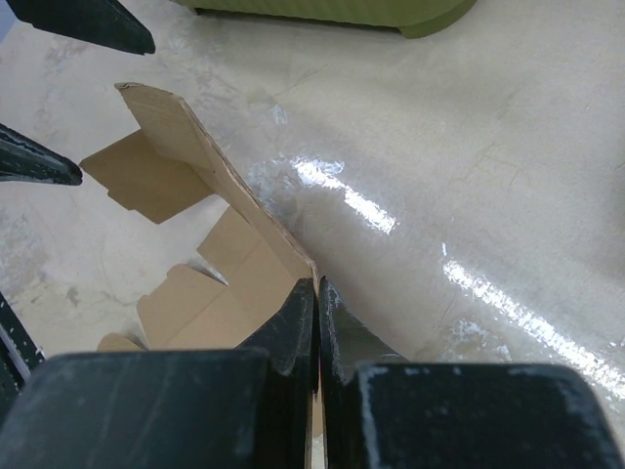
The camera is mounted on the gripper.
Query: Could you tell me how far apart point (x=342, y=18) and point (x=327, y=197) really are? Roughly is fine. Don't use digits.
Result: One hundred forty-seven millimetres
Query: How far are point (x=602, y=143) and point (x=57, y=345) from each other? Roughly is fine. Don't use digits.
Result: Five hundred sixteen millimetres
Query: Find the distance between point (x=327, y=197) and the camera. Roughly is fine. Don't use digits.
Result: Three hundred eighteen millimetres
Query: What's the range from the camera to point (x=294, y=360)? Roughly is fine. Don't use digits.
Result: Seventy-two millimetres
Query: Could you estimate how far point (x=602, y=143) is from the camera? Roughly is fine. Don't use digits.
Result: Two hundred fifty-three millimetres
